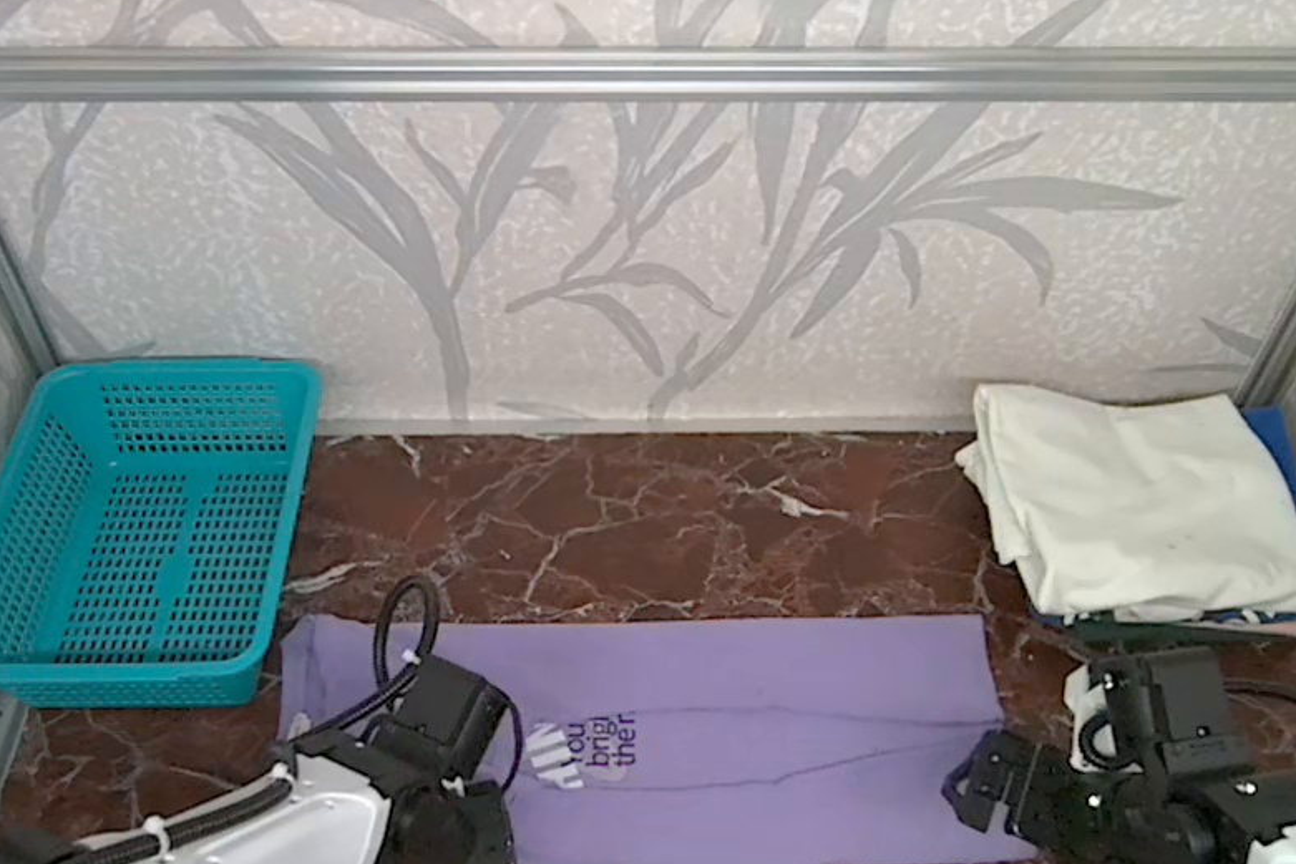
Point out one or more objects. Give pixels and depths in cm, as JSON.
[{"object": "teal plastic basket", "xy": [138, 546], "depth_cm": 114.3}, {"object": "folded blue t-shirt", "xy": [1271, 420], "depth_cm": 121.2}, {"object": "folded cream t-shirt", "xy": [1170, 506], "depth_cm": 106.1}]
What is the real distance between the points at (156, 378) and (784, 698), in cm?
66.0
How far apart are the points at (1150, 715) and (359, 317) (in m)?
0.80
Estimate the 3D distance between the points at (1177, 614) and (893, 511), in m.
0.27
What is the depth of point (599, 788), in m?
0.98
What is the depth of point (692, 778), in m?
0.98
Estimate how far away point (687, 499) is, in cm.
118.8
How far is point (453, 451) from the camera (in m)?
1.23
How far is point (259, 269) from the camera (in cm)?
114.0
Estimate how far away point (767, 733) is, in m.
1.02
